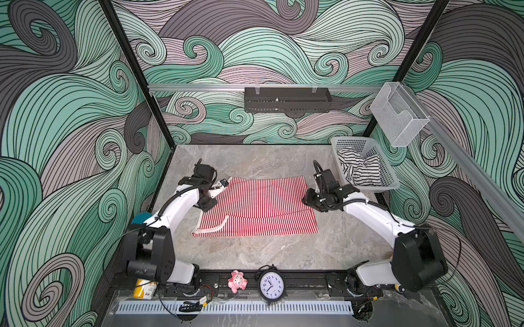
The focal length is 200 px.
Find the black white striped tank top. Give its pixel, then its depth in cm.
(359, 170), 106.0 cm
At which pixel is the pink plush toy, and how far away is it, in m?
(237, 281), 0.726 m
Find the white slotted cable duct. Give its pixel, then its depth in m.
(271, 306), 0.712 m
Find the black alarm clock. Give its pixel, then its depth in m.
(272, 284), 0.730 m
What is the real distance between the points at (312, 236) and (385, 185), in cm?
47.4
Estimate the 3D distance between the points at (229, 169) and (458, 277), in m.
1.01
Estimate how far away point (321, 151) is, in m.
1.21
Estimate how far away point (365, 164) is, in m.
1.09
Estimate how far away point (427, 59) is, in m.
0.79
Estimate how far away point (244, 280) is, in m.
0.74
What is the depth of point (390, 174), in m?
0.99
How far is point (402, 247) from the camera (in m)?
0.42
